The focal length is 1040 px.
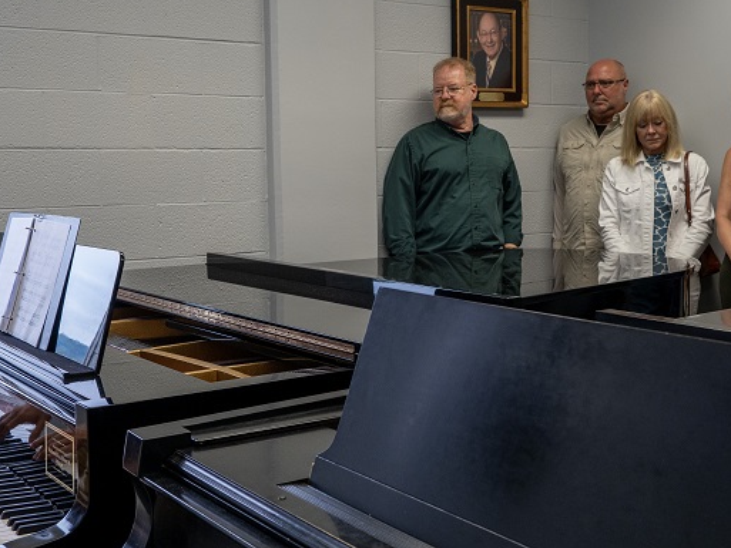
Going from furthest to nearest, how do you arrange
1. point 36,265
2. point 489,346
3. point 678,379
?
point 36,265, point 489,346, point 678,379

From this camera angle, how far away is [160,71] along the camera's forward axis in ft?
13.3

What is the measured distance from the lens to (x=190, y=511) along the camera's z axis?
4.29 feet

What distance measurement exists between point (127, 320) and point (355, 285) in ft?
2.05

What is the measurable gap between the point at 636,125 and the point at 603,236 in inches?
19.4

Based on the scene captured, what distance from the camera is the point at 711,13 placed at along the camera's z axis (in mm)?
4813

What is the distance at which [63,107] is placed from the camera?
386 centimetres

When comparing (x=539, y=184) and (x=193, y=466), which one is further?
(x=539, y=184)

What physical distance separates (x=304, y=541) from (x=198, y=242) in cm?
319

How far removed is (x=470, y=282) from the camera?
239 cm

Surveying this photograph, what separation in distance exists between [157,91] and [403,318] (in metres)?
3.05

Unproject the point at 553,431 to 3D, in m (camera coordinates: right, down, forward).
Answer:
(0.18, 0.15, 1.00)

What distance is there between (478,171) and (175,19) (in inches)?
58.1

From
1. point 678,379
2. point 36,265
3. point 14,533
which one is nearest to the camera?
point 678,379

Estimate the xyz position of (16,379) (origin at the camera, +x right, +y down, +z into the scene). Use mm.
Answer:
(-667, 201, 1948)

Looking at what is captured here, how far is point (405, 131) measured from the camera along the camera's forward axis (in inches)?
188

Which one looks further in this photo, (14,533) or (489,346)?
(14,533)

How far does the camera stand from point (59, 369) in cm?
182

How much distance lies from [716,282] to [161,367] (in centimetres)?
334

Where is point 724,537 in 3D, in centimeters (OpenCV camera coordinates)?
(29, 21, 83)

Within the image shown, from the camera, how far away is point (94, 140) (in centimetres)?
393

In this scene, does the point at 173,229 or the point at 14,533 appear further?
the point at 173,229

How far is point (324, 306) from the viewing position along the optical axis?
7.71 ft
